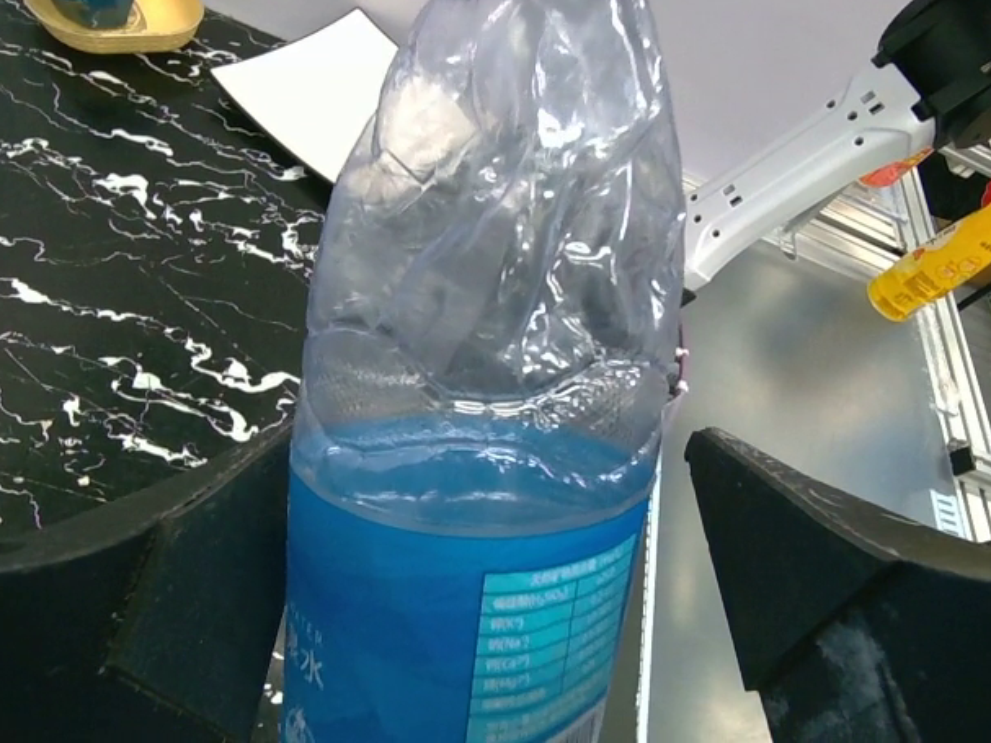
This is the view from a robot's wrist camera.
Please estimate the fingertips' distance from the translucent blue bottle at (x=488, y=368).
2.2 inches
